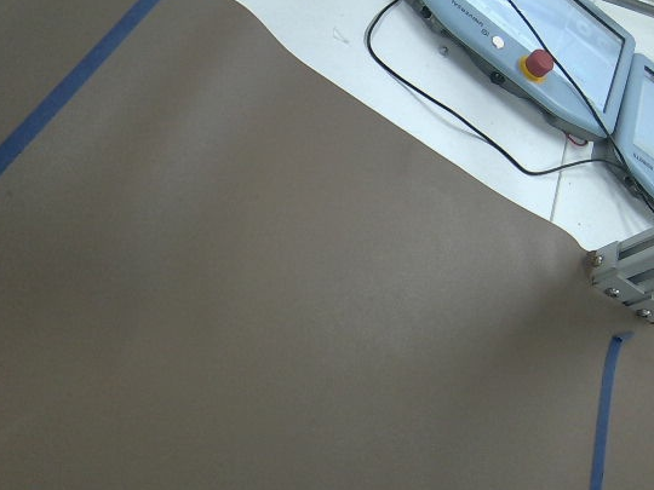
- Which is nearer to the camera, would you say: the spot at x=497, y=299 or the spot at x=548, y=90?
- the spot at x=497, y=299
- How much farther away does the spot at x=228, y=61 sit than the spot at x=153, y=449? (in centimetres) A rough figure will do.
- ~11 cm
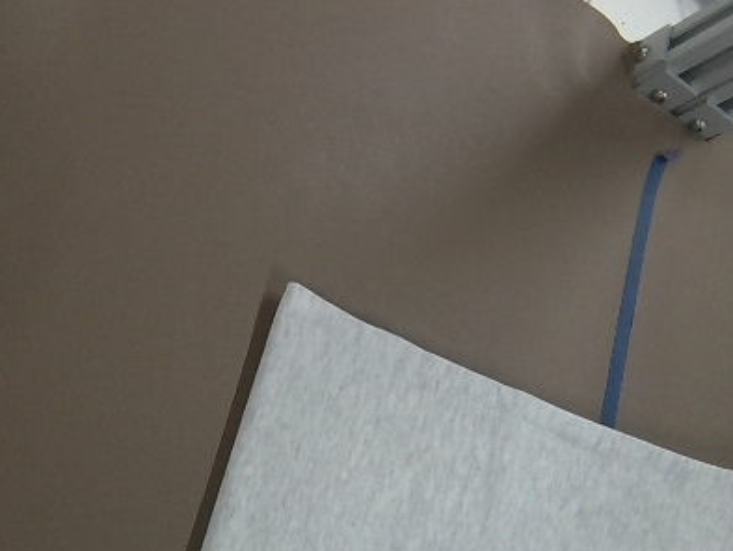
- Which is nearer to the camera, would you say: the spot at x=724, y=149 or the spot at x=73, y=259?
- the spot at x=73, y=259
- How much farther away does the spot at x=693, y=183 sit than the spot at x=108, y=358? (in centimetres) A rough figure will do.
- ~21 cm
